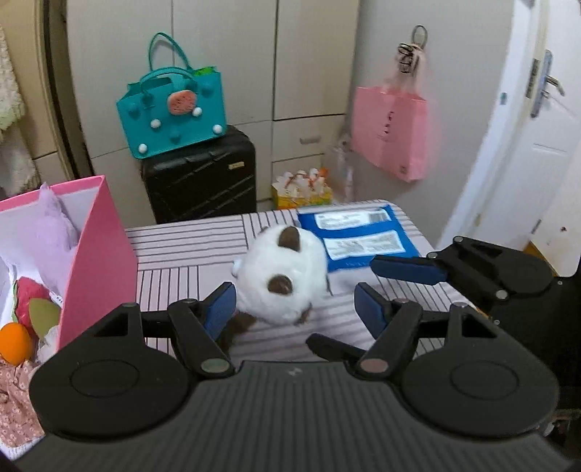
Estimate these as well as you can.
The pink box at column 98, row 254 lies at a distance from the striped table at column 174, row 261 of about 11.0 centimeters.
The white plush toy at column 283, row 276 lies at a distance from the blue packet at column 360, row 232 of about 13.5 centimeters.
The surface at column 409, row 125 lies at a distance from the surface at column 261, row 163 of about 60.1 centimeters.
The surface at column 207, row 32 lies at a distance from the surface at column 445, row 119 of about 76.0 centimeters.
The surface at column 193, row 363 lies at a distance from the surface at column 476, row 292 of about 15.5 centimeters.
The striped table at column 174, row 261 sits 26.5 centimeters from the camera.
